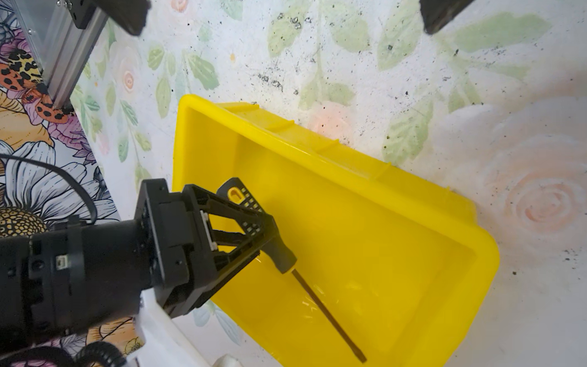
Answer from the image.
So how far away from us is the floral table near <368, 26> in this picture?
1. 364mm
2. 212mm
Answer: 2
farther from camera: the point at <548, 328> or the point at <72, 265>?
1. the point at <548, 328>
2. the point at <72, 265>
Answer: 1
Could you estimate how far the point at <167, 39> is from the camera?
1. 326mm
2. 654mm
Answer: 1
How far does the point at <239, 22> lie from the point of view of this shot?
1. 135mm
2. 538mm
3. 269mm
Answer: 3
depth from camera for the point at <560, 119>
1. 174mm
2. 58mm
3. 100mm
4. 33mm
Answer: 1
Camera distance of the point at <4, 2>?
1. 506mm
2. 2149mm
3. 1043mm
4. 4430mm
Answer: 1
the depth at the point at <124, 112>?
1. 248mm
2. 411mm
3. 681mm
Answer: 2
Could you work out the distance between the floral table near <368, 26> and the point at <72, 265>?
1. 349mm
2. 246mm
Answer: 2
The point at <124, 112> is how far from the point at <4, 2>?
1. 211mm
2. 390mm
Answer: 2
